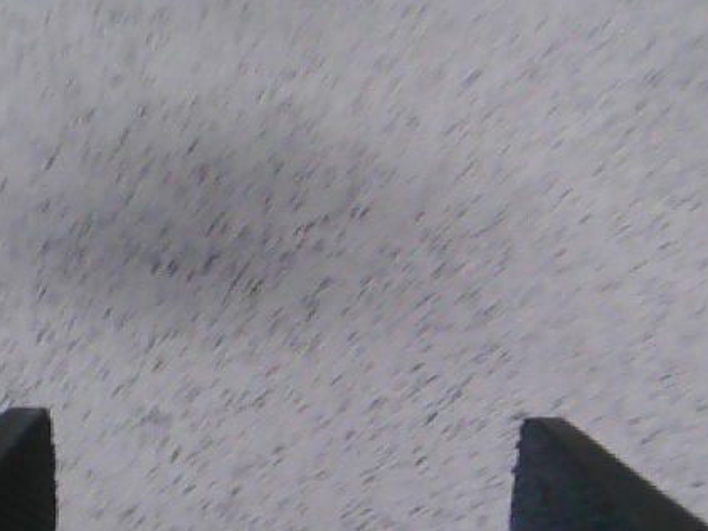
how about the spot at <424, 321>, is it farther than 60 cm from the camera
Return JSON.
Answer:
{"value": false}
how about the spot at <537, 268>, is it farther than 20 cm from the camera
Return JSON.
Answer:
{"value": true}
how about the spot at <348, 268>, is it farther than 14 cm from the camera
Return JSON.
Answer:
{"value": true}
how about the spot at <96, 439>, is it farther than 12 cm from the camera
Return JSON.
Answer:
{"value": true}
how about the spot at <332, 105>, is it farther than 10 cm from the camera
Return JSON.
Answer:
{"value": true}
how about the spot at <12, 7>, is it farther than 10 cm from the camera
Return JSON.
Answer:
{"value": true}
